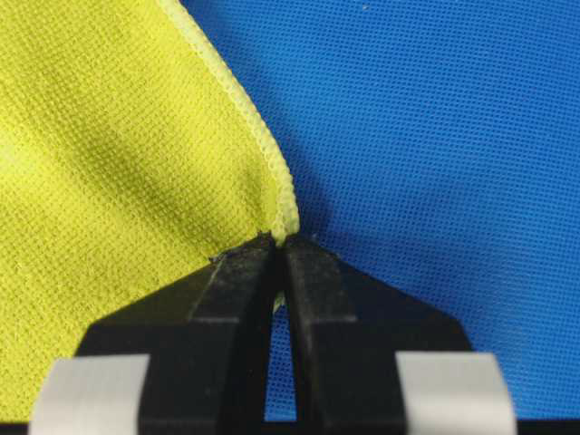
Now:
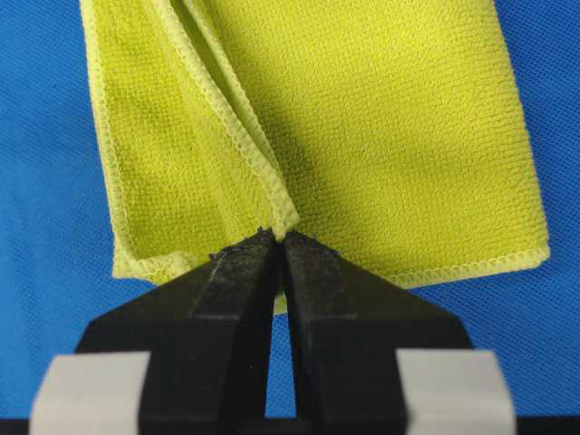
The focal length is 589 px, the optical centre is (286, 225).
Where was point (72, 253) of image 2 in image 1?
out of view
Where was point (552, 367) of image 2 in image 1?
out of view
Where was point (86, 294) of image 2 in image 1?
out of view
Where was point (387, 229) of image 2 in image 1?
out of view
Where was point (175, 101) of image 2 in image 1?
out of view
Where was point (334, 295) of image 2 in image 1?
on the gripper
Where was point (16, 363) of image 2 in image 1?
out of view
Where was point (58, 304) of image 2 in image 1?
out of view
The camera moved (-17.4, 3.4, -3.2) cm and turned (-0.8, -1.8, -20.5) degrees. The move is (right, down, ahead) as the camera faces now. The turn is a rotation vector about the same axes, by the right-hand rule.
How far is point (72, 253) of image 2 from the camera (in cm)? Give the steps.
Match in image 1: out of view, so can't triangulate
Estimated depth ~ 20.6 cm
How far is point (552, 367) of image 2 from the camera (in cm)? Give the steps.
Match in image 1: out of view, so can't triangulate
Estimated depth ~ 19.3 cm
